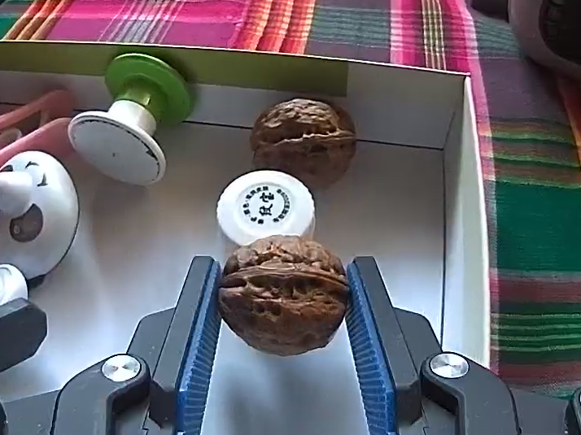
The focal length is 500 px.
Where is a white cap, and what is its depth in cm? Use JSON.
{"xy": [261, 204], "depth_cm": 13.4}
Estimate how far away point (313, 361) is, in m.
0.124
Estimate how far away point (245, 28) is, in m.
0.219
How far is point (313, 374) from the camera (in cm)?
12.1
